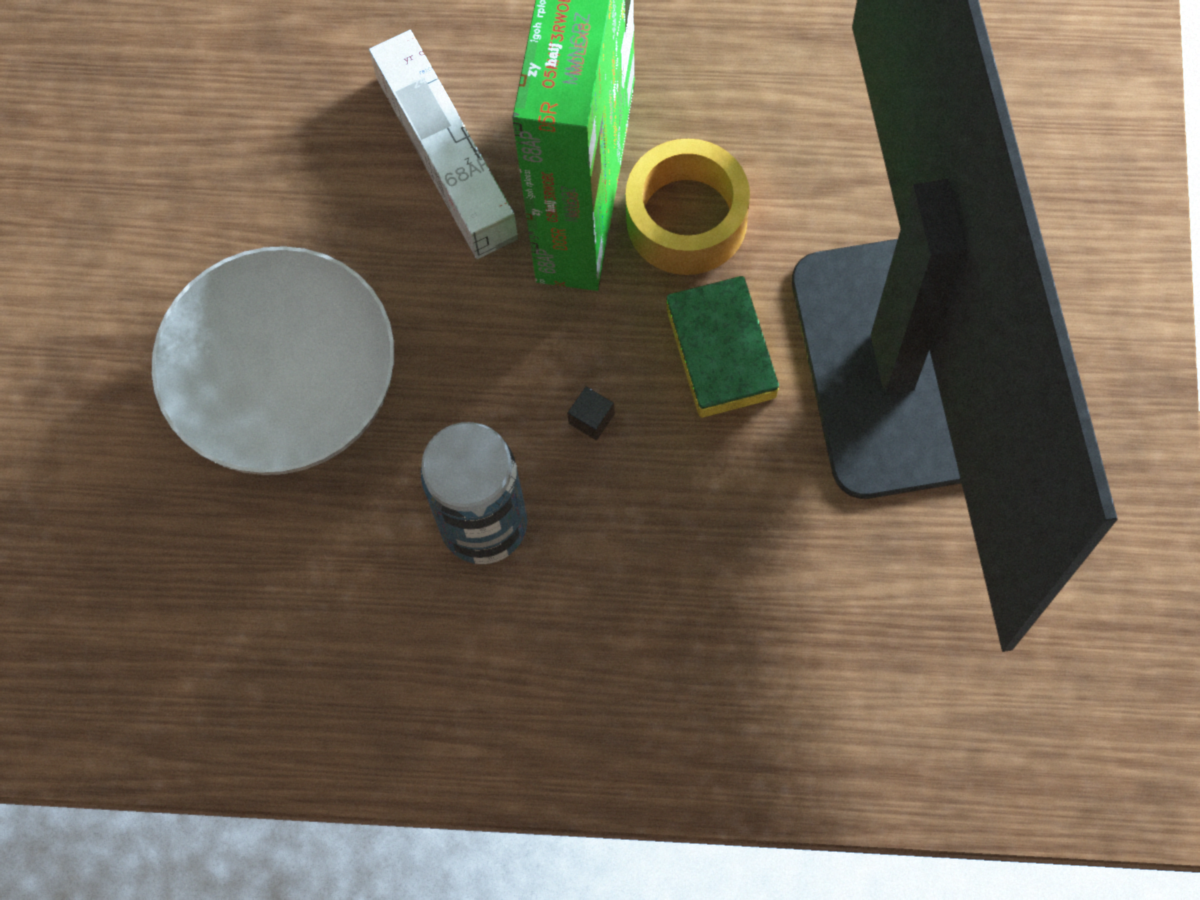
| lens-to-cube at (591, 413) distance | 1.52 m |
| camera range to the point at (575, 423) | 1.53 m |
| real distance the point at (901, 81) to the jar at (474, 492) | 0.44 m |
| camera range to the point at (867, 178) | 1.61 m |
